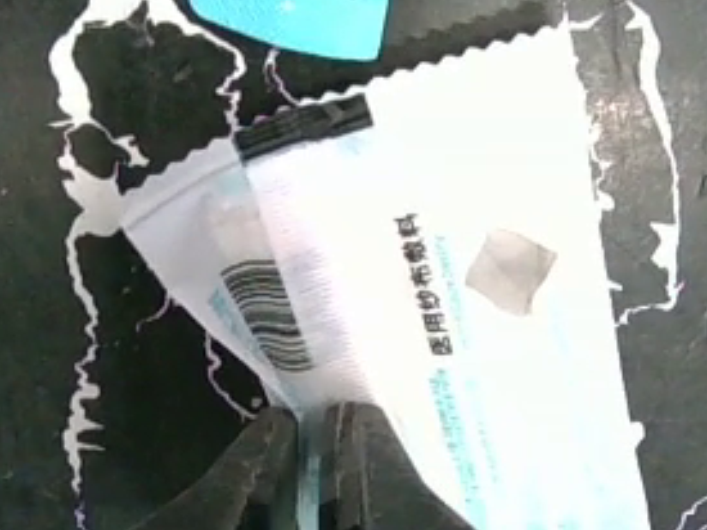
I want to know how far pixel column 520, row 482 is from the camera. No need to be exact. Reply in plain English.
About 15 centimeters from the camera.
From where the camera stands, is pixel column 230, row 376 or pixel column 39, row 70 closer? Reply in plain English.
Pixel column 39, row 70, I think.
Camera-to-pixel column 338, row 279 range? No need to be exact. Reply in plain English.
Roughly 14 centimeters from the viewpoint.
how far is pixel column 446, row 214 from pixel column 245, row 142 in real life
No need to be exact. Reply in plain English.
Around 3 centimeters, point to point.
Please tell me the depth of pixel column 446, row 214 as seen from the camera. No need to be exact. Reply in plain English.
14 centimeters from the camera.
